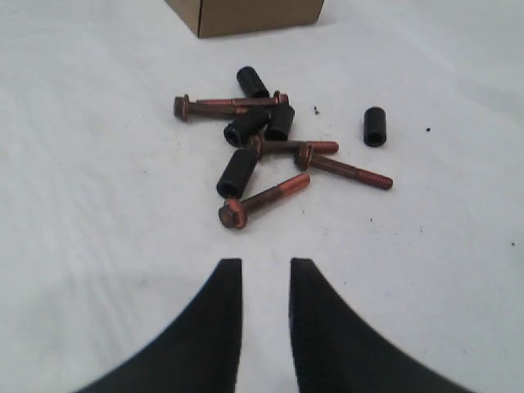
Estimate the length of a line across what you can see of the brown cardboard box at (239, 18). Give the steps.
Real size: about 14.9 cm
Endpoints: (181, 18), (317, 18)
Size in the image = 317 - 181 = 136 px
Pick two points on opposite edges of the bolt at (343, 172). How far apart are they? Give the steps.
Real size: about 6.9 cm
Endpoints: (296, 153), (381, 188)
Size in the image = sqrt((381 - 296)^2 + (188 - 153)^2) = 92 px
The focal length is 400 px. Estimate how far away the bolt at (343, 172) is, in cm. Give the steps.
Depth = focal length * real size / size in the image = 400 * 6.9 / 92 = 30.0 cm
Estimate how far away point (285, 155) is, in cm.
29.9
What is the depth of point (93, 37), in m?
0.349
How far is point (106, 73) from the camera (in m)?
0.321
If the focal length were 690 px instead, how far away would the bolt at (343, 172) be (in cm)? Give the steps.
Depth = focal length * real size / size in the image = 690 * 6.9 / 92 = 51.8 cm
